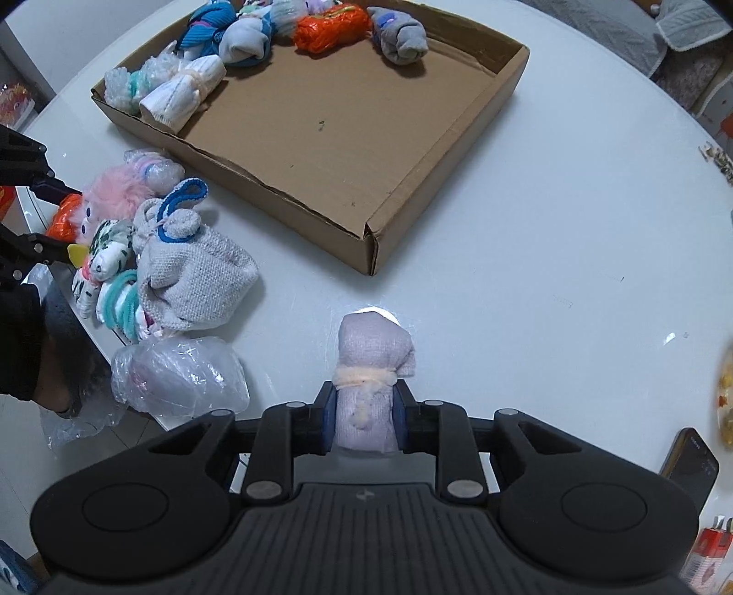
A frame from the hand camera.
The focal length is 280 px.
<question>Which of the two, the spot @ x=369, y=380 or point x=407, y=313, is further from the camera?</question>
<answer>It would be point x=407, y=313.</answer>
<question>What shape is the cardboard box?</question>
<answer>Rectangular, shallow and open-topped</answer>
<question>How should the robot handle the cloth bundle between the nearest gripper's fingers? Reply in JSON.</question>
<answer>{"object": "rolled cloth bundle", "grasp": "close the fingers on both sides of its middle", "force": "gentle but firm", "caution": "keep the tie around it in place"}</answer>
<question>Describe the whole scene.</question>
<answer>A black two-fingered gripper is over a white table, with a pale rolled cloth bundle between its fingers. A shallow cardboard box holding several wrapped or tied bundles sits at the top, and more bundles are piled on the left near another black gripper. A phone lies near the right edge of the table.</answer>
